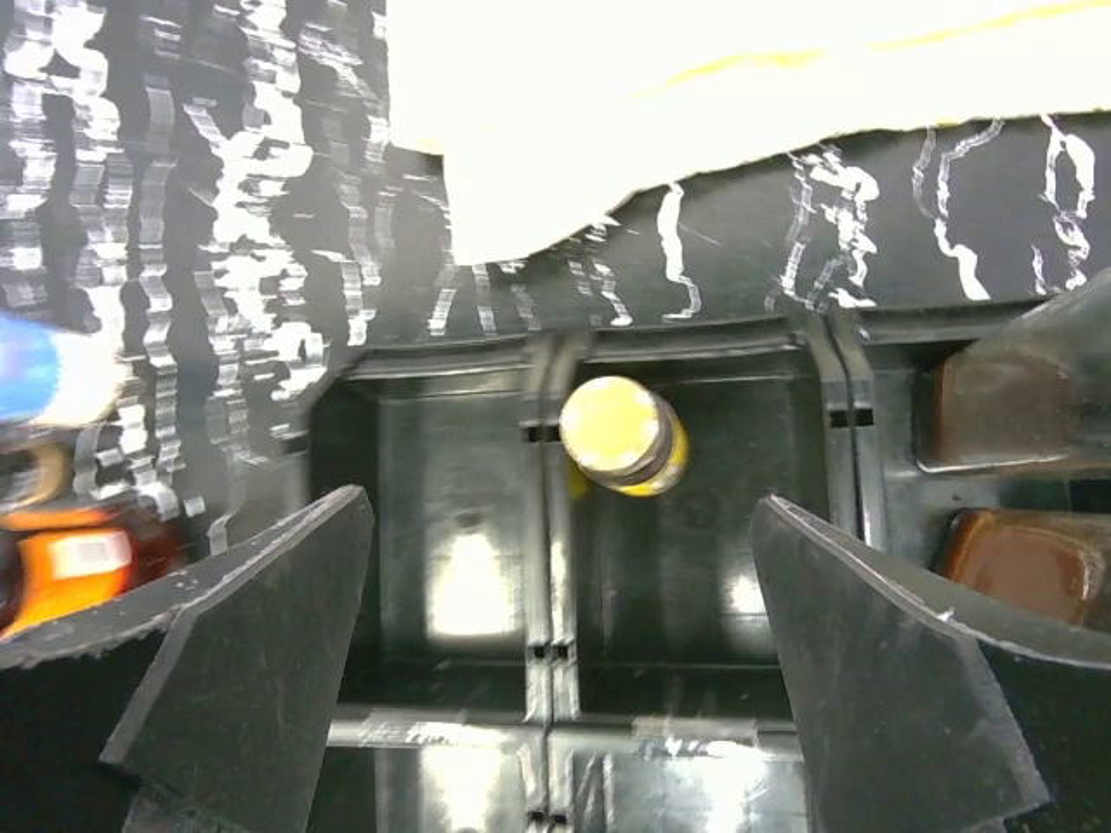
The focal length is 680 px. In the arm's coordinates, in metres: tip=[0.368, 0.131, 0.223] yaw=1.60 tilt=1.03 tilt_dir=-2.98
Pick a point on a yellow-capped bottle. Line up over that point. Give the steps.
Yellow-capped bottle: pixel (620, 434)
Going straight down, the gripper lands at: (647, 517)
Error right in the picture ≈ 0.008 m, after correcting for the viewing angle (in raw pixels, the point is left of the landing spot)
Error up in the picture ≈ 0.023 m
Picture right, in the arm's axes = (cos(yaw), sin(yaw)) = (cos(1.60), sin(1.60)) = (-0.029, 1.000)
Picture up, in the arm's axes = (-sin(yaw), cos(yaw)) = (-1.000, -0.029)
Move = error right × picture right + error up × picture up = 0.008 × (-0.029, 1.000) + 0.023 × (-1.000, -0.029) = (-0.023, 0.007) m
Target = tip + move = (0.368, 0.131) + (-0.023, 0.007) = (0.345, 0.138) m
Length of the move = √((-0.023)² + 0.007²) = 0.024 m
Already lined up (within 0.02 m)? 0.024 ≥ 0.02, so no
